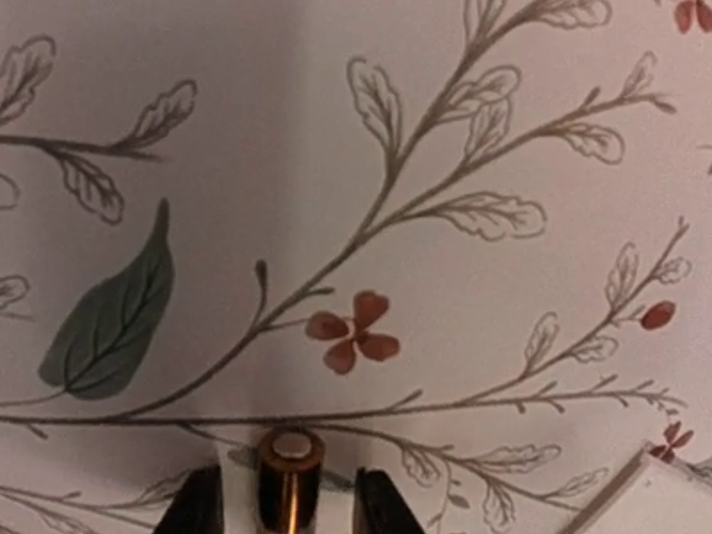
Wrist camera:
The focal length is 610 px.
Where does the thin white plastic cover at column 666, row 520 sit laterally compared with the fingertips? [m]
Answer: Right by 0.091 m
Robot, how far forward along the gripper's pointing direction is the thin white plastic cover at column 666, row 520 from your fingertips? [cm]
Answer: 0.6 cm
